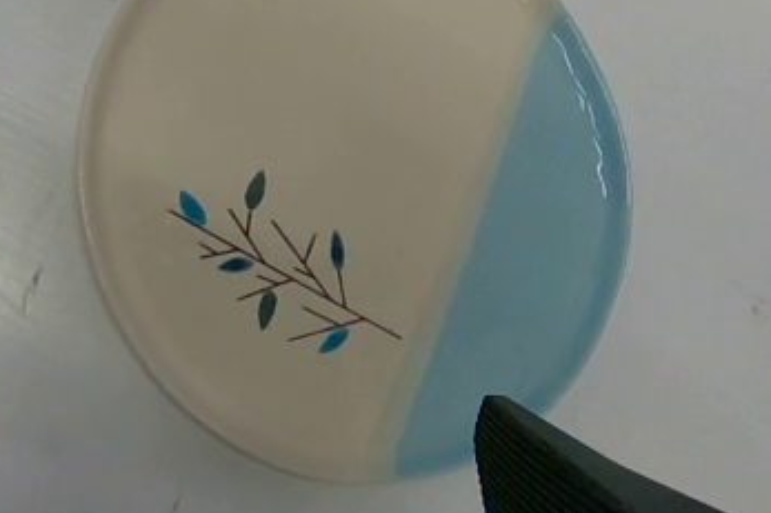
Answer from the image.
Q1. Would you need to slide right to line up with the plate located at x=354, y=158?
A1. Yes

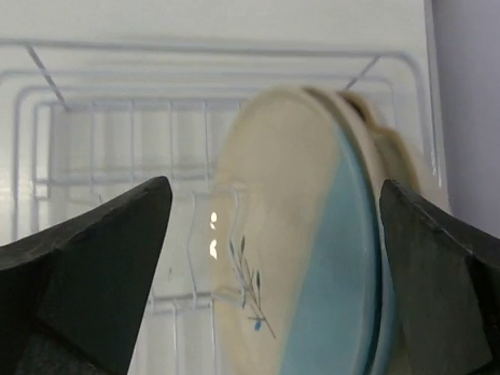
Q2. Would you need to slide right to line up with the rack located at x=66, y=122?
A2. No

